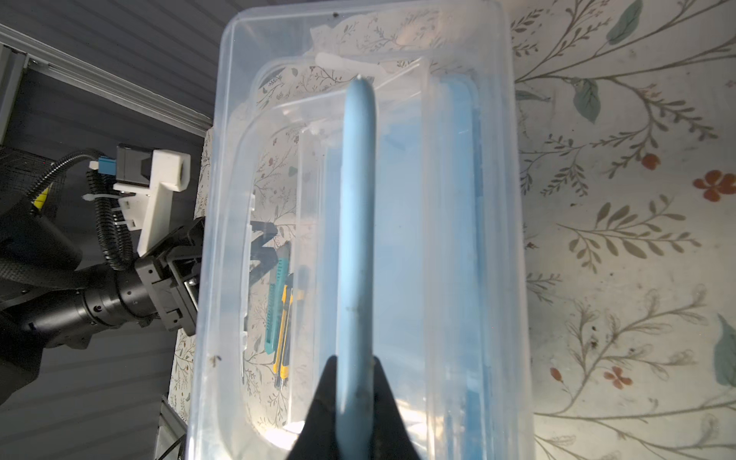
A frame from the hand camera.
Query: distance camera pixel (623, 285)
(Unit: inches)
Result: Roughly 6.8 in from the viewpoint.
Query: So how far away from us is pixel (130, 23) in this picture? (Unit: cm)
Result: Its depth is about 49.0 cm.
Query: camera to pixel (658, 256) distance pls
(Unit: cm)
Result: Its depth is about 16.4 cm.
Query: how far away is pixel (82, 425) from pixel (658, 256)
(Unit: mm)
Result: My estimate is 1005 mm.
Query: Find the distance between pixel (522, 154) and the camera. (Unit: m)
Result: Close to 0.223 m.
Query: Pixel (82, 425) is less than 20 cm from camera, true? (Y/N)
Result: N.
